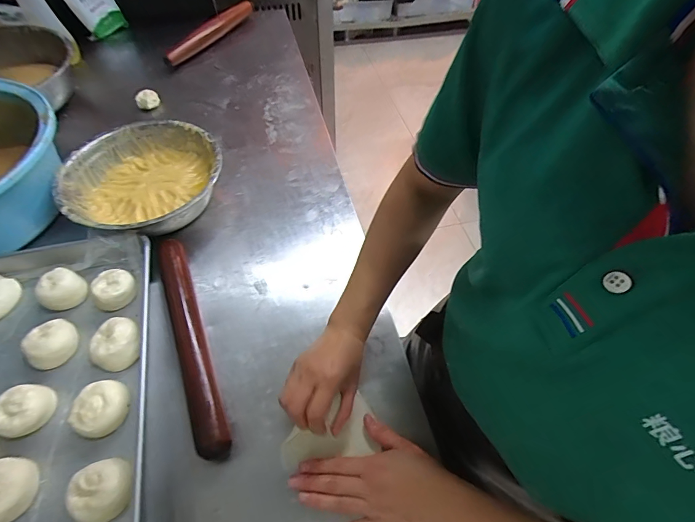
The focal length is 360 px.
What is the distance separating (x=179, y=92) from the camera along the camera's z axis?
91.4 centimetres

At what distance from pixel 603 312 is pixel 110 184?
30.28 inches

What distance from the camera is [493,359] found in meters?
0.28

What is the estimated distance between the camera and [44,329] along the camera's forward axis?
0.49 metres

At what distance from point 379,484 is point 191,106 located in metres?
0.87

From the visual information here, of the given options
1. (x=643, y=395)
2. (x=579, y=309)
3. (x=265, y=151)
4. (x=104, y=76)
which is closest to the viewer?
(x=643, y=395)

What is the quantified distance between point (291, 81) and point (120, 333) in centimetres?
71.6

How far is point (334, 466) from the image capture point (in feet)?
1.36

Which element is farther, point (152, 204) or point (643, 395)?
point (152, 204)

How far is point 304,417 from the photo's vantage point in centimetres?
39.4

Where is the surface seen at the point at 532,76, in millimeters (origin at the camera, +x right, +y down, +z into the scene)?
(105, -105, 206)

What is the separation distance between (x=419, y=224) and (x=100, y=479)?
44.9 centimetres

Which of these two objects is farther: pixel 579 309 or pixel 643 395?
pixel 579 309

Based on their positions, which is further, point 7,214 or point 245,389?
point 7,214

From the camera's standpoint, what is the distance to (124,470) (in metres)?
0.40

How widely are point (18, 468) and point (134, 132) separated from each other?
0.55 metres

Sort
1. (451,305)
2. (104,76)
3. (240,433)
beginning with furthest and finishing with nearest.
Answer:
(104,76) → (240,433) → (451,305)

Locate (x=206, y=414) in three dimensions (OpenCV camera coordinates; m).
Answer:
(-0.178, 0.194, 0.459)

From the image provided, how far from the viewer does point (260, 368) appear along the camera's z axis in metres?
0.50

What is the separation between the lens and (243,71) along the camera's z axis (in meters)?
0.95

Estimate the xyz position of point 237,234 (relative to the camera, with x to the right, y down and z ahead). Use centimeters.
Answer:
(-19.0, -4.6, 62.4)

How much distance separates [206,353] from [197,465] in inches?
5.24

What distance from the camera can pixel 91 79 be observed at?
2.997 ft
